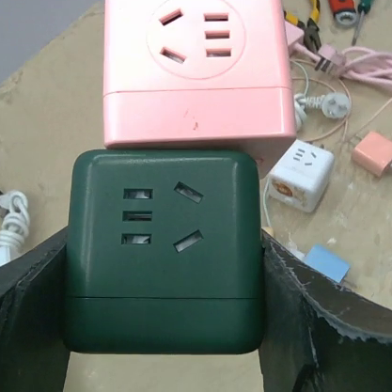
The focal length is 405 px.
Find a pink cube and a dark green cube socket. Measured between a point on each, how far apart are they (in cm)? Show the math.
Pink cube: pixel (194, 58), depth ≈ 12.4 cm
Dark green cube socket: pixel (162, 247), depth ≈ 11.0 cm
Gap across the image ≈ 5.6 cm
Depth gap = 12.4 − 11.0 = 1.4 cm
Total distance = √(gap across the image² + depth gap²) = √(5.6² + 1.4²) = 5.8 cm
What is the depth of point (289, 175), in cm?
44.5
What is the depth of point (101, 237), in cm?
11.0
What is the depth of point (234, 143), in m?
0.12
